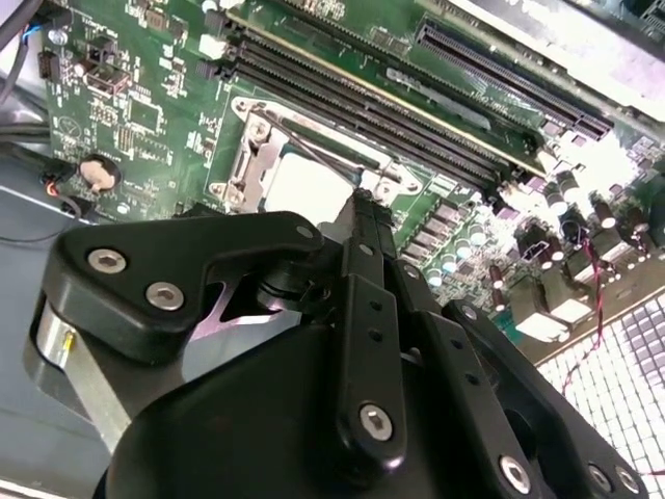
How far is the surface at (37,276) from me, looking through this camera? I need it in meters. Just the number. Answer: 0.229
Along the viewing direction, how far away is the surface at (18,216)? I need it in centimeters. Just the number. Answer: 24.5
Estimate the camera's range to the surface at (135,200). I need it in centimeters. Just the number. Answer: 25.2
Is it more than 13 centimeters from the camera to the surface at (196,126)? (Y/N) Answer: Y
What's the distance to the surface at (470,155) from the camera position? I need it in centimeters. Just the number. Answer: 19.1
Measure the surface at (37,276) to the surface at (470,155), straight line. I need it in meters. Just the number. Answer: 0.240
